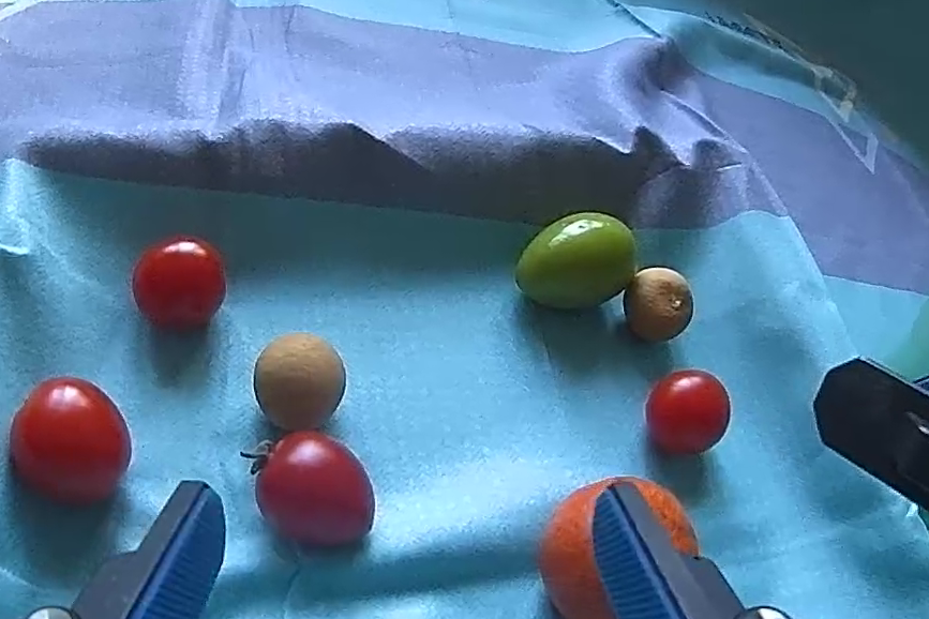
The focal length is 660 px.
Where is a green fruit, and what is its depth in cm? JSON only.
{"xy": [579, 260], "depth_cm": 21.7}
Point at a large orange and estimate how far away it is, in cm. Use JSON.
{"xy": [579, 599], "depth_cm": 14.8}
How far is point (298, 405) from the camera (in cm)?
17.2
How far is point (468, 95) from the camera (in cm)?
29.5
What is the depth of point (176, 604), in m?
0.090
